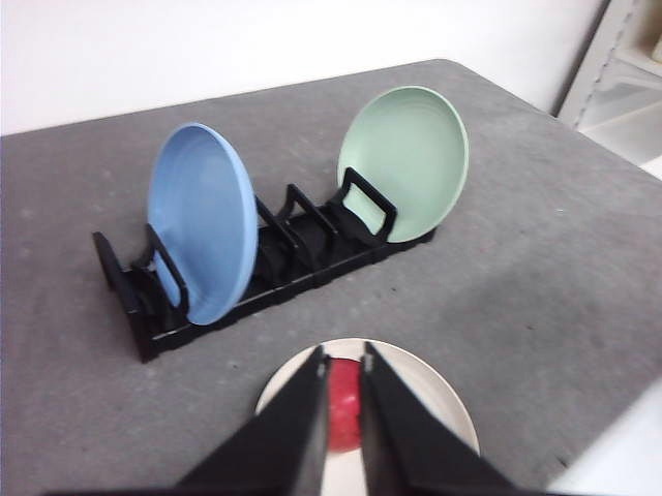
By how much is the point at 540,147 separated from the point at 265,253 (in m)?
0.619

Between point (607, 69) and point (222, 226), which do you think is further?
point (607, 69)

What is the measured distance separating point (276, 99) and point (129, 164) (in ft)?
1.062

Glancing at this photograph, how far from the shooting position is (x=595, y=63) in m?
1.528

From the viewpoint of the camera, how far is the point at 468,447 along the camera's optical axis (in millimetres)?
80

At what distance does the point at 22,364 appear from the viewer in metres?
0.454

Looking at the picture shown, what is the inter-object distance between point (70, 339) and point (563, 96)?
173.0 cm

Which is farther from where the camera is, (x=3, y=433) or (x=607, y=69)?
(x=607, y=69)

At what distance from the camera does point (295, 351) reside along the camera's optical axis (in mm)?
505

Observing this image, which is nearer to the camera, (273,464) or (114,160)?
(273,464)

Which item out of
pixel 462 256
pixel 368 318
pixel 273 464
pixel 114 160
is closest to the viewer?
pixel 273 464

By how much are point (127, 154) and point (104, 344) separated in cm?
34.3

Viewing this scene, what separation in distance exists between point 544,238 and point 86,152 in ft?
2.278

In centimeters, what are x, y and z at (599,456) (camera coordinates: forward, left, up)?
(46.7, -25.3, -20.8)

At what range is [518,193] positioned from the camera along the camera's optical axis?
783 mm

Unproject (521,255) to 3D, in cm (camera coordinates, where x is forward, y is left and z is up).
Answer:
(66.9, -25.3, -1.3)

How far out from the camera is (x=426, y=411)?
92 millimetres

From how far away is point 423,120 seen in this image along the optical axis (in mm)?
612

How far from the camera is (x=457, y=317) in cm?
57.1

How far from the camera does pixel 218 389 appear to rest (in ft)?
1.521

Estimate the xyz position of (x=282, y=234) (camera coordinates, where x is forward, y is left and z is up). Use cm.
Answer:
(52.8, 6.9, 1.5)

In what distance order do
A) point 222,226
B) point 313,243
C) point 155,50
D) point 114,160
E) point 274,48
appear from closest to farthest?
point 222,226, point 313,243, point 114,160, point 155,50, point 274,48

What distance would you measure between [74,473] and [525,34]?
143.8 cm
